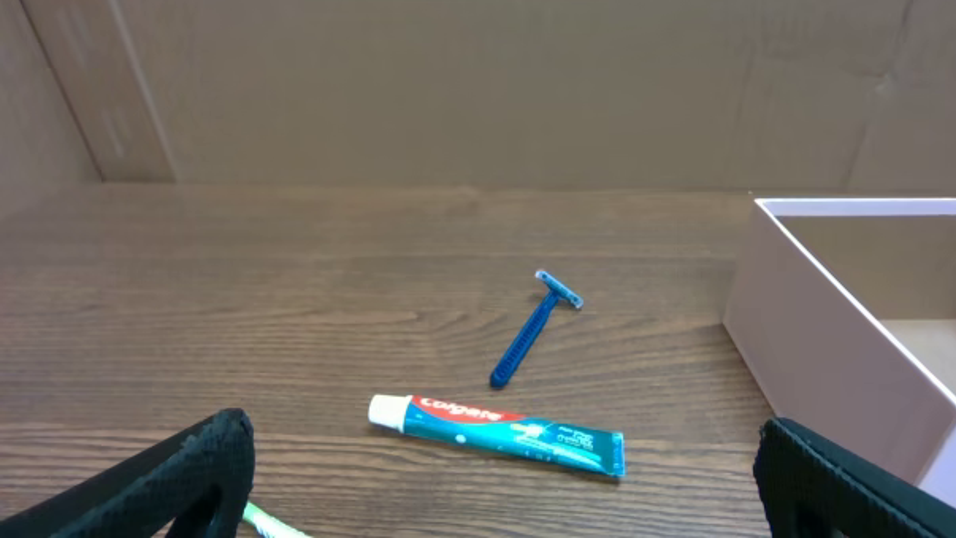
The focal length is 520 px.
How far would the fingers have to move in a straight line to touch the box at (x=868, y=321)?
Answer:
20.9 centimetres
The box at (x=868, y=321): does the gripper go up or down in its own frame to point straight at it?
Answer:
down
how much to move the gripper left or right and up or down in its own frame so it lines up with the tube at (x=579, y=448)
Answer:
right 3.8 centimetres; down 14.3 centimetres
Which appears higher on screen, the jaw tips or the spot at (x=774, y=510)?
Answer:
the jaw tips
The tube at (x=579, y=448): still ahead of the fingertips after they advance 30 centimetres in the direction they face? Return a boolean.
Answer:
false
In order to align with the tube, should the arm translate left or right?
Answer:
right
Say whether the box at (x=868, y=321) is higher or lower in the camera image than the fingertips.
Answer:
higher
